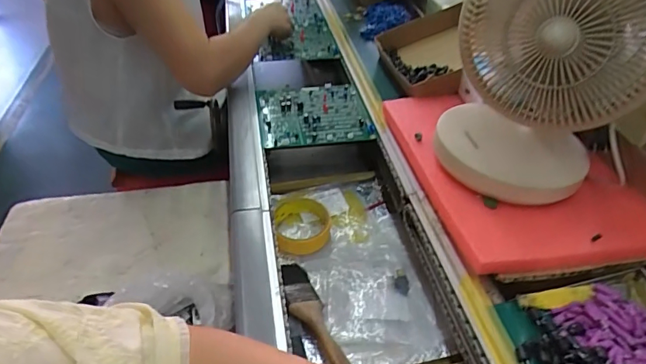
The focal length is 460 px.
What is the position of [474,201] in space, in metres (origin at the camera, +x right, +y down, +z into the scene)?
(0.185, 0.023, 0.562)

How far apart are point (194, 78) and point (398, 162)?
378 mm

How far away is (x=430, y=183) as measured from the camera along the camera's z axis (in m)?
0.609

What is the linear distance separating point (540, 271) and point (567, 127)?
6.23 inches

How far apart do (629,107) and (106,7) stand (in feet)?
2.526

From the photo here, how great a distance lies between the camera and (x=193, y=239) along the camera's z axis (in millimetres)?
841

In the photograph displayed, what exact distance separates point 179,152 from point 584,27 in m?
0.733

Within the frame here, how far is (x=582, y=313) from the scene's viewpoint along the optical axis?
0.466 meters

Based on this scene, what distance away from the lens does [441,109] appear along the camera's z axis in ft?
2.169

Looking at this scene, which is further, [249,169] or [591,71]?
[249,169]

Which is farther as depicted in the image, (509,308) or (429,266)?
(429,266)

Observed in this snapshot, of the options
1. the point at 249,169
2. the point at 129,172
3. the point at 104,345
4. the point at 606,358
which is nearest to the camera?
the point at 104,345

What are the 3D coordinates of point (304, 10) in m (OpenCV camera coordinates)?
(-0.042, -0.378, 1.018)

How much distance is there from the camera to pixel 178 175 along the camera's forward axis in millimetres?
966

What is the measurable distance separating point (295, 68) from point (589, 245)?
58.3cm

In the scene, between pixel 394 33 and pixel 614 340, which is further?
pixel 394 33

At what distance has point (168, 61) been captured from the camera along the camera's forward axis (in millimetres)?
789

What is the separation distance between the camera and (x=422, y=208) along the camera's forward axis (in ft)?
1.940

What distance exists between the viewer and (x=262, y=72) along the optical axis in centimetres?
92.0

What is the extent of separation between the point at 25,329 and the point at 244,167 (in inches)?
14.10

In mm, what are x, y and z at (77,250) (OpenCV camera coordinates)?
(-439, 122, 822)

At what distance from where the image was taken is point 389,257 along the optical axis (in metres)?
0.638

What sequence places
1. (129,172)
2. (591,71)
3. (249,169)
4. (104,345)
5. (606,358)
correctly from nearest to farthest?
1. (104,345)
2. (606,358)
3. (591,71)
4. (249,169)
5. (129,172)
